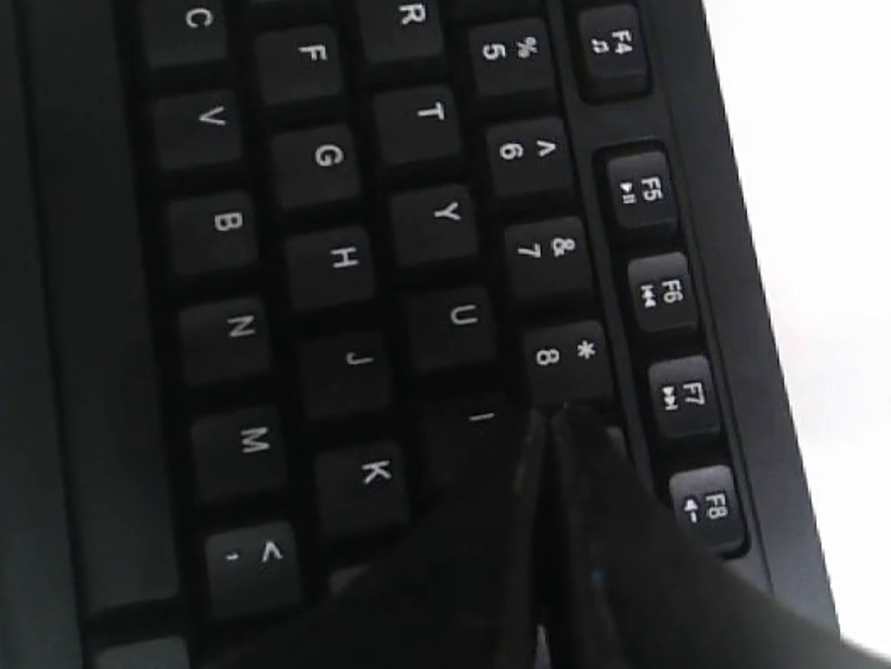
**Question:** Determine the displacement, expressed in the gripper frame, that brings the fingertips to the keyboard at (315, 158). I need it in inches.
**Answer:** left: 1.6 inches, up: 1.6 inches, forward: 1.9 inches

